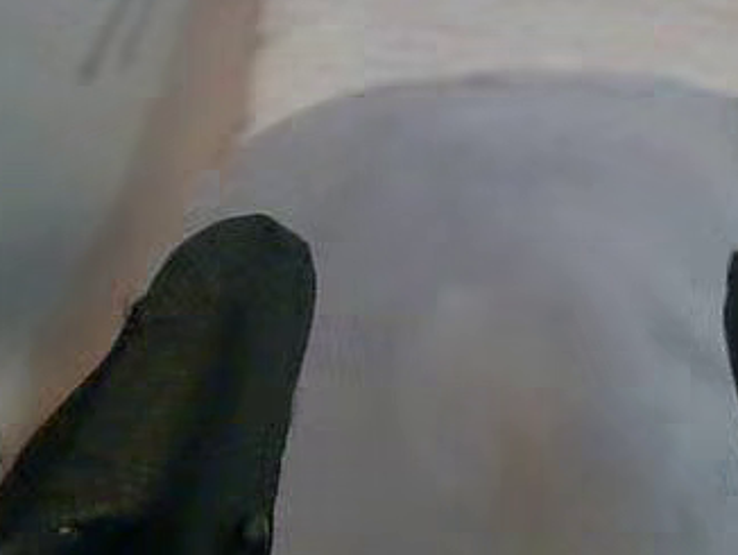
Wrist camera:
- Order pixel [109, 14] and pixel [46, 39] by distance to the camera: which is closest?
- The nearer one is pixel [46, 39].
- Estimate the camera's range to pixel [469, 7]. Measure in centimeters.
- 84.4 cm, roughly.
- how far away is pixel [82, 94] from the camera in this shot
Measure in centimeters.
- I'd estimate 48.6 cm.
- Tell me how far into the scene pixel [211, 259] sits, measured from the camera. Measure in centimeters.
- It's about 9.0 cm away.
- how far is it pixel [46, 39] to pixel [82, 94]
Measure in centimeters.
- It comes to 3.3 cm.
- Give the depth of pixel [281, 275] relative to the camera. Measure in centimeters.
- It's about 9.2 cm away.
